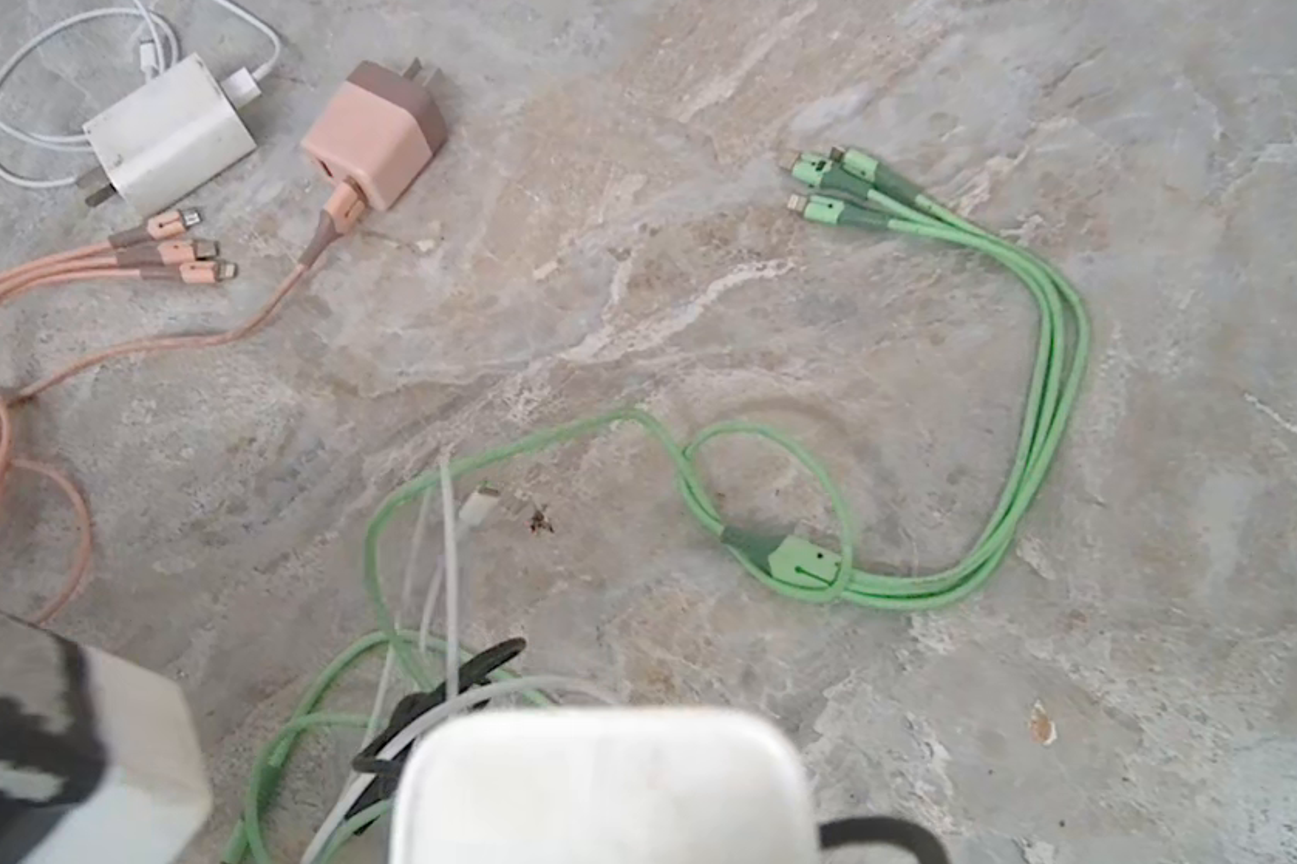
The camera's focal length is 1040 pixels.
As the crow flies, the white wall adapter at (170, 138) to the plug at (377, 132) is 9.5 centimetres.
